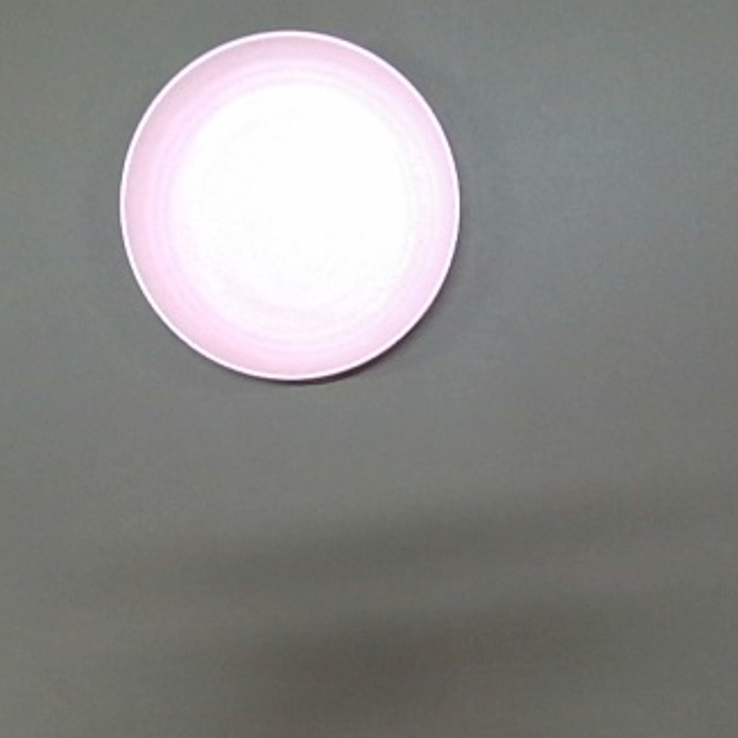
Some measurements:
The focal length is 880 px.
For a 8.2 centimetres opening, is the pink plate at (290, 189) narrow enough? Return JSON.
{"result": false}
Give the depth of the pink plate at (290, 189) relative to the camera. (in cm) Return JSON.
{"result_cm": 52.0}
